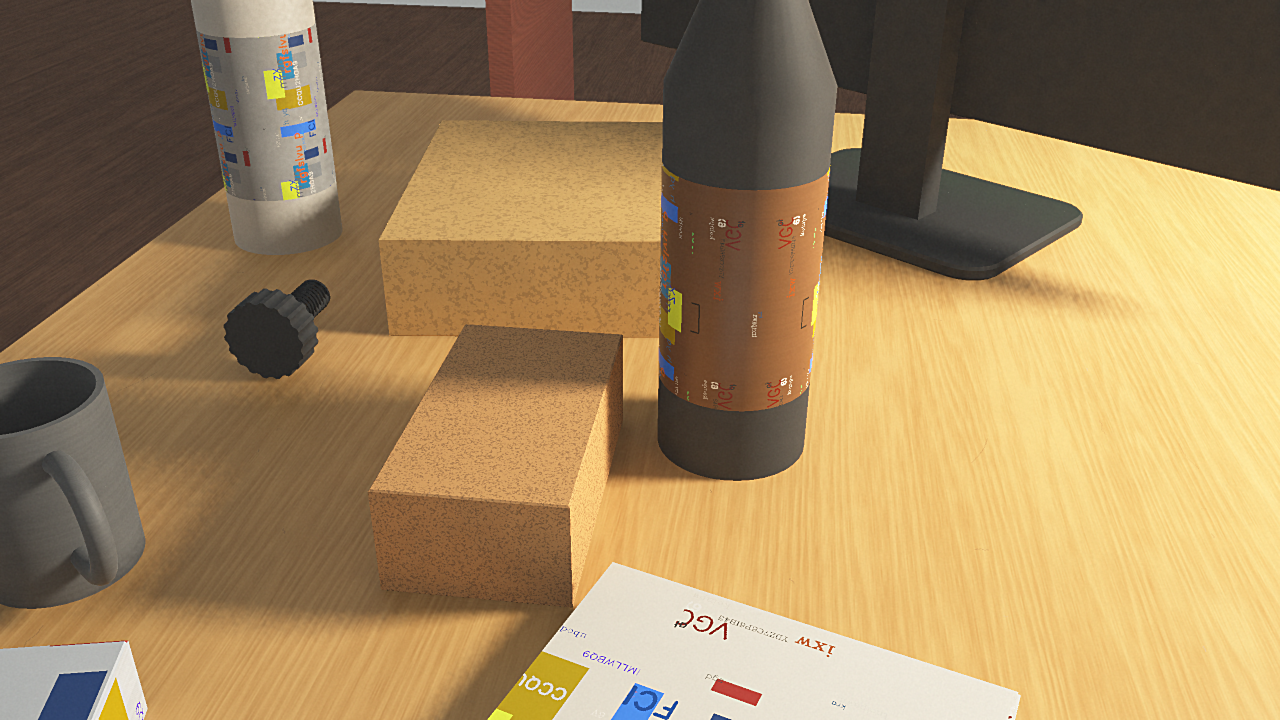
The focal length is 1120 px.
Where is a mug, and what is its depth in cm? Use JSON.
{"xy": [53, 463], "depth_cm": 42.9}
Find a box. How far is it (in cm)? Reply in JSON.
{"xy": [528, 230], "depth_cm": 65.9}
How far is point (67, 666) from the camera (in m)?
0.387
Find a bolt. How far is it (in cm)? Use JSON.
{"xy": [276, 328], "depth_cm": 61.4}
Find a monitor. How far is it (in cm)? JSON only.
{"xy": [1034, 81], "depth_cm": 75.2}
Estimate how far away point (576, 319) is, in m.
0.672
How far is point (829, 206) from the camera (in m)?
0.846
